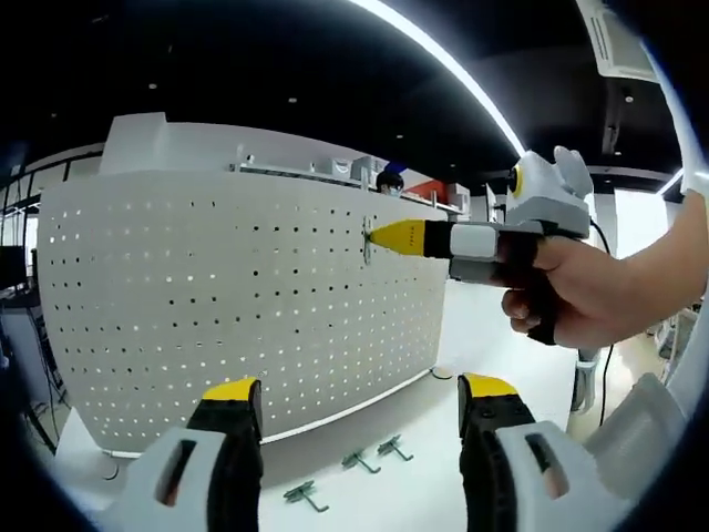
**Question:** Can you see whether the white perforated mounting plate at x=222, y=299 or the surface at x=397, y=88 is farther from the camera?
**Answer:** surface at x=397, y=88

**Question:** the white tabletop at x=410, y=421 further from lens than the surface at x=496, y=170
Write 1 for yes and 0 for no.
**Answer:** 0

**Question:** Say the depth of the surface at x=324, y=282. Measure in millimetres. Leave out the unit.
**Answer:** 311

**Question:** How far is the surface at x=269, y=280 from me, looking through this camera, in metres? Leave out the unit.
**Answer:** 0.264

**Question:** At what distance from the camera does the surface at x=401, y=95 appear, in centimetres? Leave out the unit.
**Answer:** 213.3

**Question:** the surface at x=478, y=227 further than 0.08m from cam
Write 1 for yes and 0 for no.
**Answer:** 1

